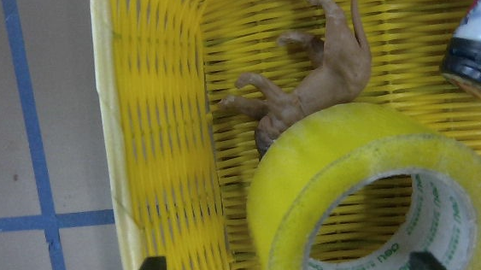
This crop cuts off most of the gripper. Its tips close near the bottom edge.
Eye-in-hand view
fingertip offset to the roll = right 24mm, then up 48mm, then forward 1mm
